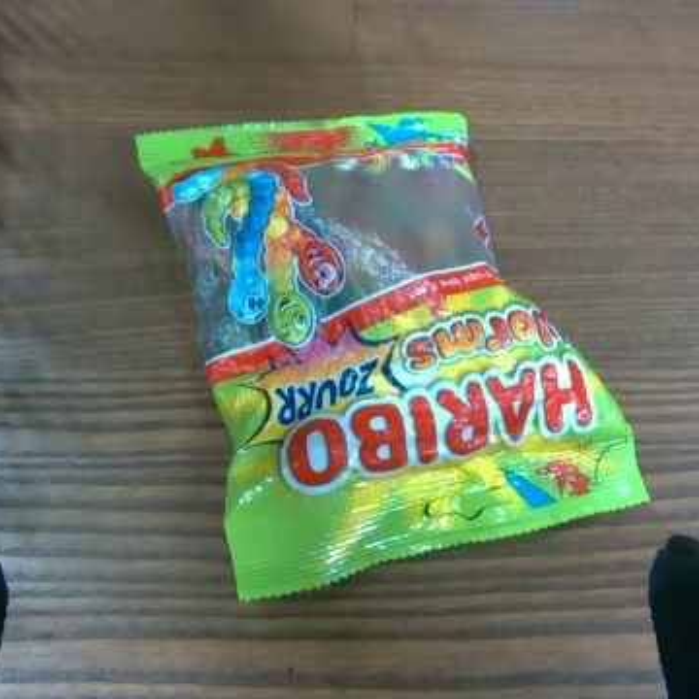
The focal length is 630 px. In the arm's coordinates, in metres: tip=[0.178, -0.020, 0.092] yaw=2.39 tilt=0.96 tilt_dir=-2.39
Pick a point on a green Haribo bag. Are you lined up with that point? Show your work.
Green Haribo bag: at (369, 350)
Spot straight below the gripper: (290, 632)
Gap right in the picture ≈ 0.020 m
Gap up in the picture ≈ 0.081 m
Picture right, in the arm's axes = (cos(yaw), sin(yaw)) = (cos(2.39), sin(2.39)) = (-0.731, 0.683)
Picture up, in the arm's axes = (-sin(yaw), cos(yaw)) = (-0.683, -0.731)
Move = gap right × picture right + gap up × picture up = 0.020 × (-0.731, 0.683) + 0.081 × (-0.683, -0.731) = (-0.070, -0.046) m
Goal = tip + move = (0.178, -0.020) + (-0.070, -0.046) = (0.108, -0.066) m
Distance to move = √((-0.070)² + (-0.046)²) = 0.084 m
Lined up (within 0.02 m)? 0.084 ≥ 0.02, so no
